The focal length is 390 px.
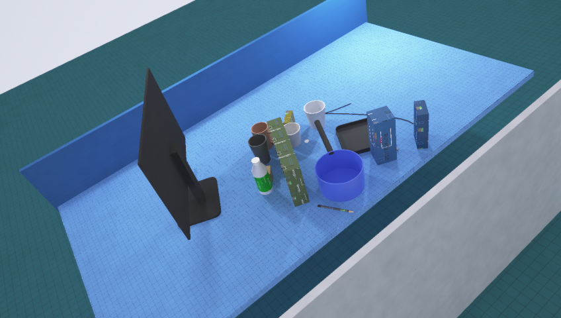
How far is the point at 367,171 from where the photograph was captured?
143.0 centimetres

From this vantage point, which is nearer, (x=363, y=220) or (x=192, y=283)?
(x=192, y=283)

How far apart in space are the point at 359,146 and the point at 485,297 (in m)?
0.885

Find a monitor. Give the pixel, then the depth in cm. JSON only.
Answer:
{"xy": [172, 163], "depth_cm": 131.6}

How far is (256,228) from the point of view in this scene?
1356mm

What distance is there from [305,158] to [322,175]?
0.138m

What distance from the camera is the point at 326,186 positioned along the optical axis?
1.322m

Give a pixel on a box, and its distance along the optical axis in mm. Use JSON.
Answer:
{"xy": [421, 124], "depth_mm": 1368}

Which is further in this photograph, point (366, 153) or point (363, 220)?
point (363, 220)

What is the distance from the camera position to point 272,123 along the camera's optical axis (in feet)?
4.841

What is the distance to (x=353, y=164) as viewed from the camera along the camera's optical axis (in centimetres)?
142.7

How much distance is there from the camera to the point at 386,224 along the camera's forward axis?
2067 mm

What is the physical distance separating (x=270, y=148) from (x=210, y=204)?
35.5 cm

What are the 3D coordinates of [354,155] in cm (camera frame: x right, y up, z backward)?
(26.4, 1.3, -138.9)

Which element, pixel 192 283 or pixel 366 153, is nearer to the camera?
pixel 192 283

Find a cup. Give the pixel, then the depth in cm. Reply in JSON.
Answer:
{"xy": [294, 137], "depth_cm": 157.4}

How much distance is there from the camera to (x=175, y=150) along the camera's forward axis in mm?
1320

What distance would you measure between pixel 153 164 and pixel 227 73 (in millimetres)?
903

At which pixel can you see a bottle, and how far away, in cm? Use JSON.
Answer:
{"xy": [261, 177], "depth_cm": 140.0}

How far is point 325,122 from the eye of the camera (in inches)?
65.61

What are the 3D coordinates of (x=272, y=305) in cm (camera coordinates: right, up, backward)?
(-4.0, -71.1, -188.8)
